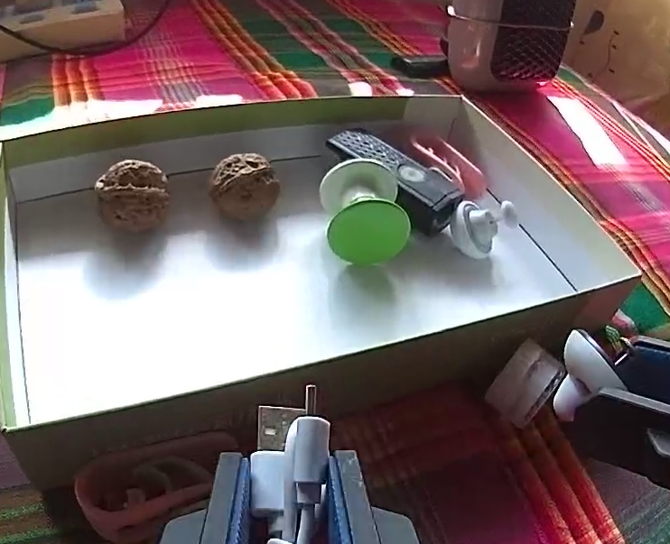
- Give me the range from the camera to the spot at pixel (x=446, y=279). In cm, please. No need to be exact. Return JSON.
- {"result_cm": 24}
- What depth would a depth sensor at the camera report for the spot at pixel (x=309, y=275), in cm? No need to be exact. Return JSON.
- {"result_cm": 22}
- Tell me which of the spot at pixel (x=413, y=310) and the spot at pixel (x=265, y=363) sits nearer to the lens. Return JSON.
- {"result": "spot at pixel (x=265, y=363)"}
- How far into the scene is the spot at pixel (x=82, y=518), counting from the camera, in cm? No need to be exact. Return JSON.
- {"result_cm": 14}
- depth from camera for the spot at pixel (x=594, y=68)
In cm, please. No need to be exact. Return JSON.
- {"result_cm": 75}
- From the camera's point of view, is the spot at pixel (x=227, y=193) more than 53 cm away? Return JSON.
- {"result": false}
